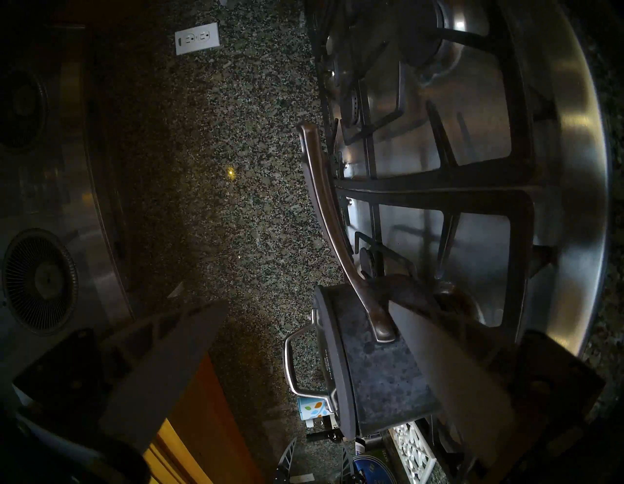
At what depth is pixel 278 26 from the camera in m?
0.52

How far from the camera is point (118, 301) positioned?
1.819 feet

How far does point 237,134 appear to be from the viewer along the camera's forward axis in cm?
56.5

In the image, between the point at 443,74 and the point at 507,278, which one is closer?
the point at 507,278

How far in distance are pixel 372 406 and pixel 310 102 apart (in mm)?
619

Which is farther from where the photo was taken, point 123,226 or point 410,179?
point 123,226

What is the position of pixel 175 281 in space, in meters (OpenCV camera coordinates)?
(-0.365, 0.113, 0.624)

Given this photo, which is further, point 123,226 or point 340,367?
point 123,226

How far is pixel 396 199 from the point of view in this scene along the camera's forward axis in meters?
0.26

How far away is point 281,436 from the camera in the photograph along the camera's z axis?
790 millimetres

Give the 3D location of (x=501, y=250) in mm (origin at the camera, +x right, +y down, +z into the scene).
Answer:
(118, 6, 130)

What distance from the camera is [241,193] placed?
0.60 m

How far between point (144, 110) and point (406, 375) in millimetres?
735

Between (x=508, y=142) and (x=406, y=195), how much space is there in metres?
0.12

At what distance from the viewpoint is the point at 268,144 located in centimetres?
57.8

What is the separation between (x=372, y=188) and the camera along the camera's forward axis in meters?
0.32

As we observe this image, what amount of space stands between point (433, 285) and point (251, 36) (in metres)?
0.67
